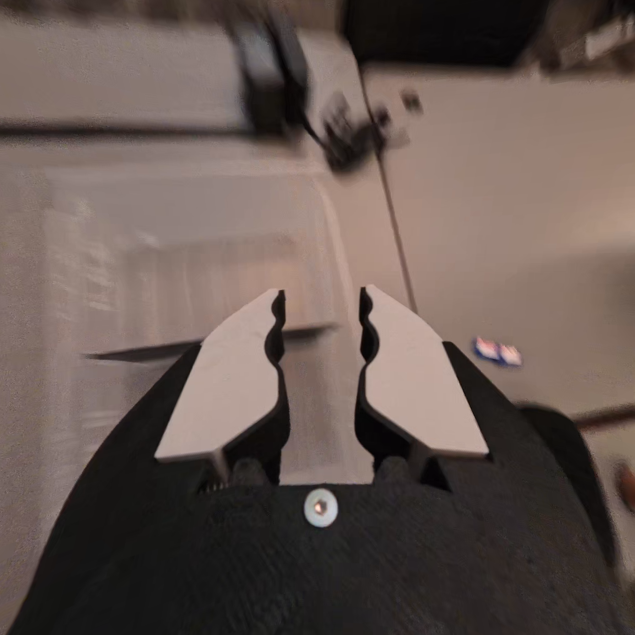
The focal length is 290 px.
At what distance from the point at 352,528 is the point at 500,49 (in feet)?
3.004

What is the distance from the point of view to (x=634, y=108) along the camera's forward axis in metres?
0.527

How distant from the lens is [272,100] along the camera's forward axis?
34.7cm

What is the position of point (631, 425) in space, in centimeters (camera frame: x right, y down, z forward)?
(43.2, 14.8, 38.7)

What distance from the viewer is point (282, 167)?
37.0 cm

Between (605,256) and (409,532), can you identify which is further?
(605,256)

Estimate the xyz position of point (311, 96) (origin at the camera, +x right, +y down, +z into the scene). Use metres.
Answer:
(-0.009, -0.316, 0.398)

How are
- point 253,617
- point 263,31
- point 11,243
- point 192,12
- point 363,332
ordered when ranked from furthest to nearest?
point 192,12, point 263,31, point 11,243, point 363,332, point 253,617

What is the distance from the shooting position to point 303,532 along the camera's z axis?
0.159ft

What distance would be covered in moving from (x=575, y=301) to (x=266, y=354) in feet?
1.705

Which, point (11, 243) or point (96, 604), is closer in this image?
point (96, 604)

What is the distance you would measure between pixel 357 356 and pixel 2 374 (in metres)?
0.350

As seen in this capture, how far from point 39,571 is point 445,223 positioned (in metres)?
0.472

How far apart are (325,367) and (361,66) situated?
0.610 meters

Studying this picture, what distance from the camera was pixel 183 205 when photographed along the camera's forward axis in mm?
342

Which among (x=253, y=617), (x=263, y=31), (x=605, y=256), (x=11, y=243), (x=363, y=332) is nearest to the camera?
(x=253, y=617)

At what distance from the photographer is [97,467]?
0.206ft

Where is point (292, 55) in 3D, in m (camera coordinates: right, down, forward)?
(-0.028, -0.301, 0.319)

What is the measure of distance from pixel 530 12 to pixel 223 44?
0.628 m

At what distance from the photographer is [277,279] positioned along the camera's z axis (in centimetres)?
33.9

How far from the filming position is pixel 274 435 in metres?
0.074

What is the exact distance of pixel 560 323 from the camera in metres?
0.407

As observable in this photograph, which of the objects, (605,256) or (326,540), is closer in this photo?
(326,540)
